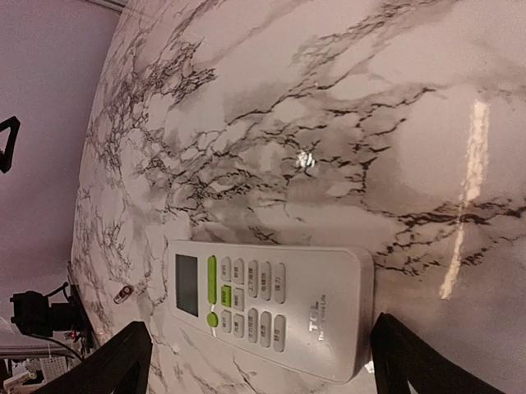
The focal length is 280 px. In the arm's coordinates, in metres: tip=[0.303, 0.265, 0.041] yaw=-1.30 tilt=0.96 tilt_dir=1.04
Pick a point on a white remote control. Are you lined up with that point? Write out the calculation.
White remote control: at (292, 305)
Where the gripper would land, going straight down: (262, 336)
Offset right in the image ~ -0.001 m
Offset up in the image ~ 0.009 m
Image right, in the arm's axes = (cos(yaw), sin(yaw)) = (cos(-1.30), sin(-1.30)) = (0.267, -0.964)
Image up, in the arm's axes = (-sin(yaw), cos(yaw)) = (0.964, 0.267)
Move = offset right * image right + offset up * image up = -0.001 * (0.267, -0.964) + 0.009 * (0.964, 0.267) = (0.008, 0.003) m
Goal = tip + move = (0.303, 0.265) + (0.008, 0.003) = (0.311, 0.268) m
Distance to move = sqrt(0.008**2 + 0.003**2) = 0.009 m
Lined up (within 0.02 m)? 0.009 < 0.02, so yes
